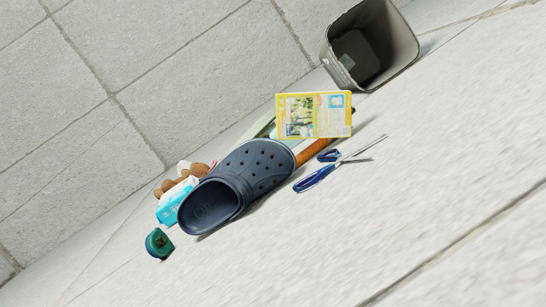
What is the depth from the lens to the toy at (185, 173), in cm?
117.9
